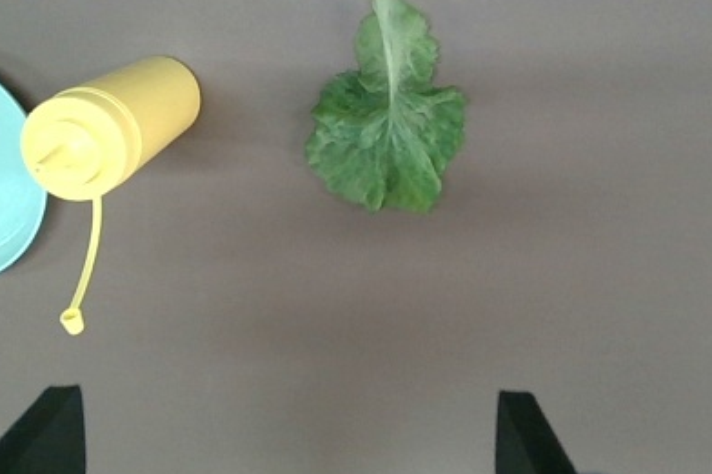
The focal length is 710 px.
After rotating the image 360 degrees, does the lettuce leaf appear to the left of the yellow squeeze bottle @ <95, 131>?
no

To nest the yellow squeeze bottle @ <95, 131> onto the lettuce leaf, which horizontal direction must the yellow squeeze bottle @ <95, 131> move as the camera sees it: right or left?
right

